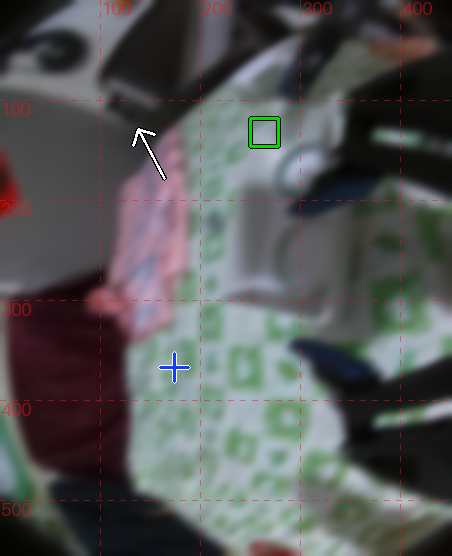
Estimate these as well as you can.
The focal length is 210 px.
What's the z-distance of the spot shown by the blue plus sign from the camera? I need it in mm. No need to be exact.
272mm
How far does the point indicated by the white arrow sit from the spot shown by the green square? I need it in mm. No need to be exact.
768mm
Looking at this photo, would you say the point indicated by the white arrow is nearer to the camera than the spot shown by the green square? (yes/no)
No
